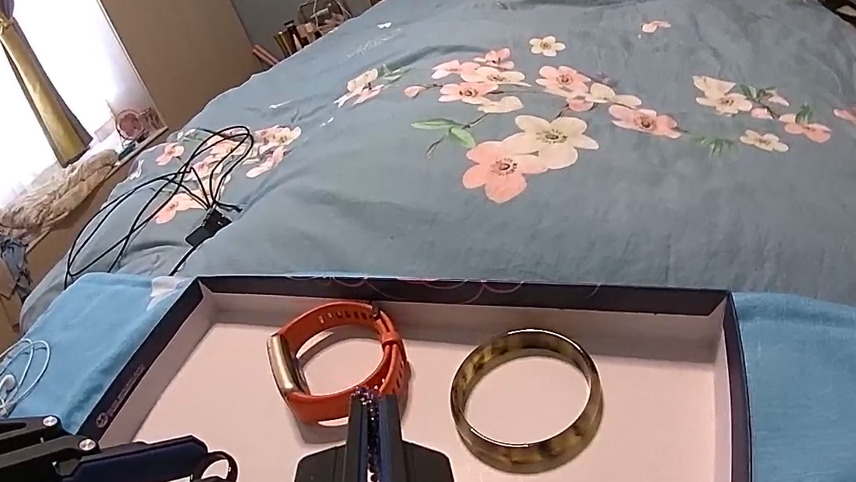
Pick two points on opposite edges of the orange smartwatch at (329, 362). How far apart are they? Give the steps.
Real size ≈ 5.9 cm
Opposite edges: (276, 385), (398, 333)
Apparent size = √((398 - 276)² + (385 - 333)²) = 133 px
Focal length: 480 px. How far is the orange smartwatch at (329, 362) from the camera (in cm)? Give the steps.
Depth = focal length · real size / apparent size = 480 · 5.9 / 133 = 21.3 cm
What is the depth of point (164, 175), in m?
0.904
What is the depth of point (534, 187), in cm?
38.8
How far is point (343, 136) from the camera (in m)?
0.561
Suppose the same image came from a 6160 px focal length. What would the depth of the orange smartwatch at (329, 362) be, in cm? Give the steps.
Depth = focal length · real size / apparent size = 6160 · 5.9 / 133 = 273.3 cm
